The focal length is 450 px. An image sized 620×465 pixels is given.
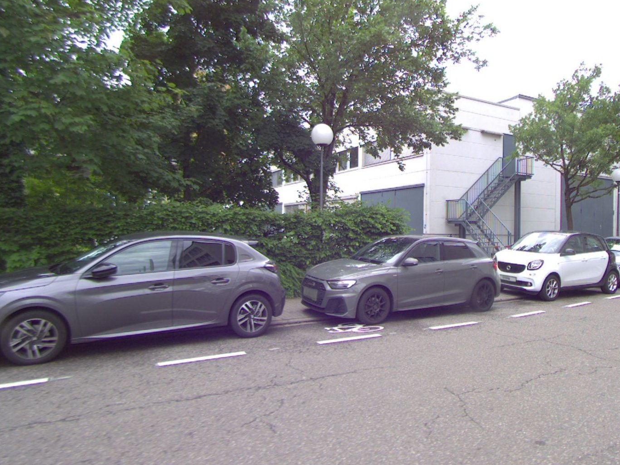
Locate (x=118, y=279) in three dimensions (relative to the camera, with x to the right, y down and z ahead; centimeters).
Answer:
(-233, 56, 582)

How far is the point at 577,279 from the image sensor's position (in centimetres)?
1012

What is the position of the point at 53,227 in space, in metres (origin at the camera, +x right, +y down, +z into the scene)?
(-4.39, -0.09, 8.27)

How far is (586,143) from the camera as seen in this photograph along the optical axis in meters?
15.9

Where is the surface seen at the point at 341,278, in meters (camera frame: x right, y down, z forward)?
(0.53, 0.71, 7.20)

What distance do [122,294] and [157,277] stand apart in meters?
0.44

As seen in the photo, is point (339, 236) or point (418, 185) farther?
point (418, 185)

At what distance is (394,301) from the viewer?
758cm

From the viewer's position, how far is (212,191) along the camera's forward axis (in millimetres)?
17599

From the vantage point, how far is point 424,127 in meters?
11.8

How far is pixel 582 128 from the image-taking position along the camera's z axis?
17281 millimetres

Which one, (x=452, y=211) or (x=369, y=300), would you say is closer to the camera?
(x=369, y=300)

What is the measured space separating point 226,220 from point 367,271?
350cm

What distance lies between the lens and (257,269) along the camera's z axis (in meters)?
6.61

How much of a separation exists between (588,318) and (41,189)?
1255 cm

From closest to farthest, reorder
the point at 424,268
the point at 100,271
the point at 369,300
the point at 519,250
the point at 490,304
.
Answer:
the point at 100,271 → the point at 369,300 → the point at 424,268 → the point at 490,304 → the point at 519,250

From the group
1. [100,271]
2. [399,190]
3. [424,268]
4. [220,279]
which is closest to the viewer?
[100,271]

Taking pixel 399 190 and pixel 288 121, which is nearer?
pixel 288 121

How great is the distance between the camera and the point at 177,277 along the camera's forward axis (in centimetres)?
608

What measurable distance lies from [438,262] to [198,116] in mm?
6320

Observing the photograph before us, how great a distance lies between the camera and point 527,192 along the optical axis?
2424cm

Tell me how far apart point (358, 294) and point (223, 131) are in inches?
317

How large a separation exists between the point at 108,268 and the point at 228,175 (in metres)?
8.64
